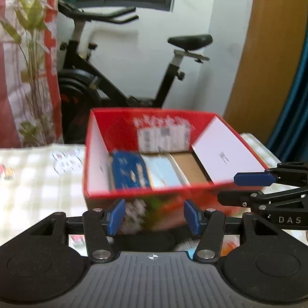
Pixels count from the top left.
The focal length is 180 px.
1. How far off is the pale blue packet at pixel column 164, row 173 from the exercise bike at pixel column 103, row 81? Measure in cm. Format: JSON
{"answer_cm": 78.2}
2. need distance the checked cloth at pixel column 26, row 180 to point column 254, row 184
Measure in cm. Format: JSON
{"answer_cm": 45.0}
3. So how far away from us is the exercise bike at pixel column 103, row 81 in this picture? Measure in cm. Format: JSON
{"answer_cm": 94.2}
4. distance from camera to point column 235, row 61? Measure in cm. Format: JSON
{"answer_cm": 73.8}
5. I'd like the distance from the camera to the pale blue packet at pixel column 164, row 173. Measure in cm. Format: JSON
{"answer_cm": 40.5}
